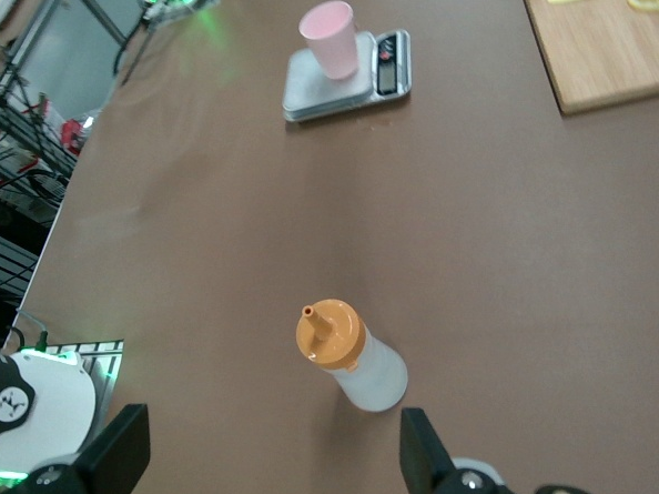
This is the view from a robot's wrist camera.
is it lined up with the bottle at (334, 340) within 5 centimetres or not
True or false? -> True.
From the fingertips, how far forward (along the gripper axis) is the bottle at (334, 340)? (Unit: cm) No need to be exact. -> Approximately 16 centimetres.
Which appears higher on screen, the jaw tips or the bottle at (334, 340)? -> The bottle at (334, 340).
